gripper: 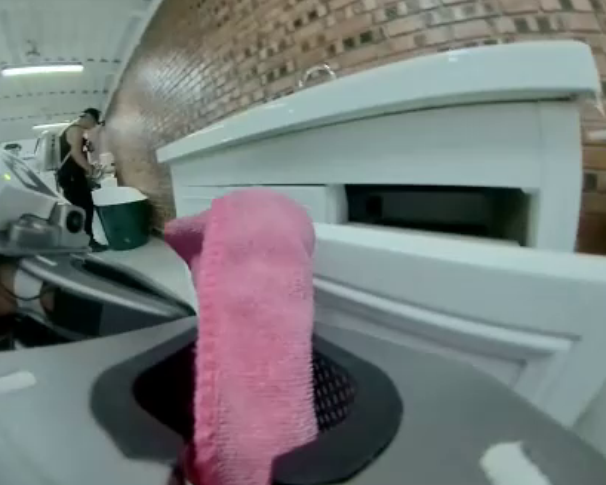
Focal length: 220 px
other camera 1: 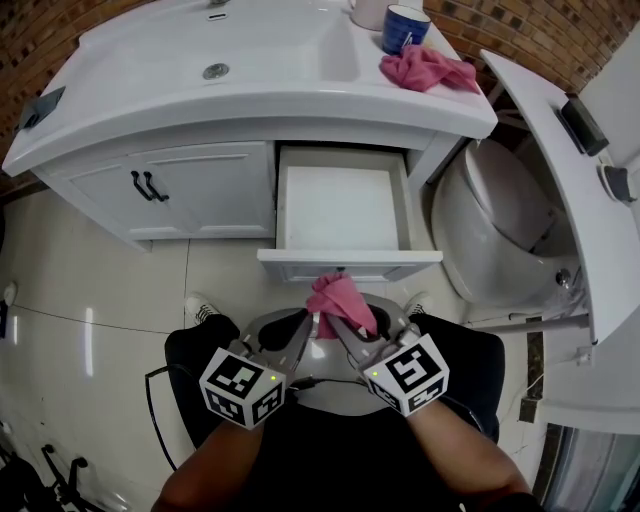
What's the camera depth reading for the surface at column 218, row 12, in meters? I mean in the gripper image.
roughly 0.86 meters
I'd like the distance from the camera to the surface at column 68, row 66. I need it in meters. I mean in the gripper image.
roughly 1.38 meters
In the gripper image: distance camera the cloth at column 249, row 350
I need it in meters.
roughly 0.06 meters
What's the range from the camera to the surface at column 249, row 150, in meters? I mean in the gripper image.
roughly 0.44 meters
